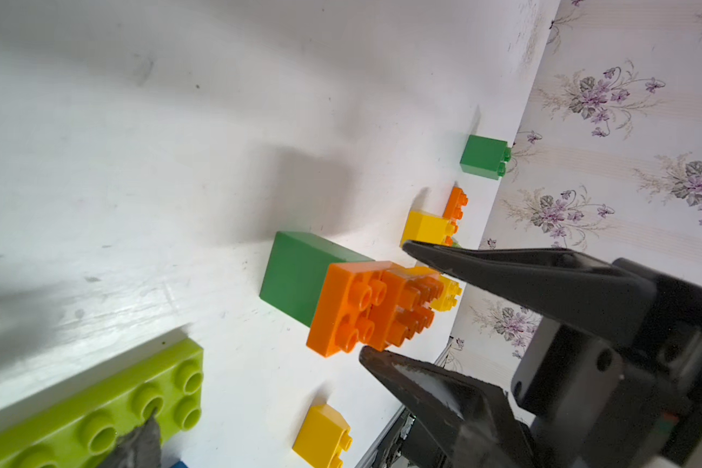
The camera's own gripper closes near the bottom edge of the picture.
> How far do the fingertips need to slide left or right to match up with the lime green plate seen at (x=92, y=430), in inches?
2.5 in left
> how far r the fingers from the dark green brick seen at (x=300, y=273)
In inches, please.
About 3.0 in
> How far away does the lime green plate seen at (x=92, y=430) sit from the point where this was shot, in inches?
About 4.1 in
